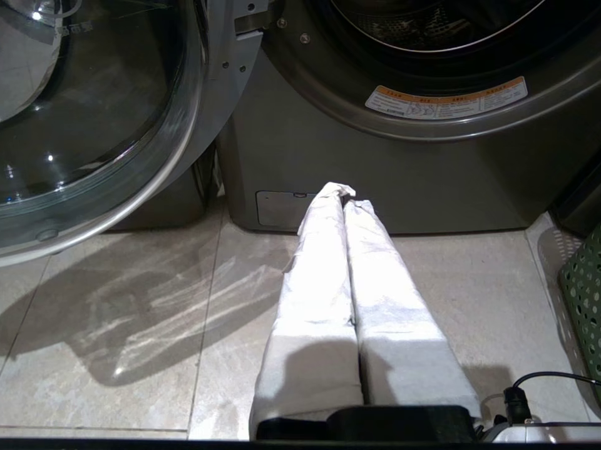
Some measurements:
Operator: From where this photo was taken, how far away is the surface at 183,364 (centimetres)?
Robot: roughly 71.1 cm
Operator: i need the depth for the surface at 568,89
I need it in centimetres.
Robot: roughly 59.0 cm
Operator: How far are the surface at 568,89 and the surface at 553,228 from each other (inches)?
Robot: roughly 16.1 in
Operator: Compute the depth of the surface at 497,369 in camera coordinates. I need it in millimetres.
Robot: roughly 719 mm
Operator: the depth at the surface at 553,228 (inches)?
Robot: roughly 35.3 in
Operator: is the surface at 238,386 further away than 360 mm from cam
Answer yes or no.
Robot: yes
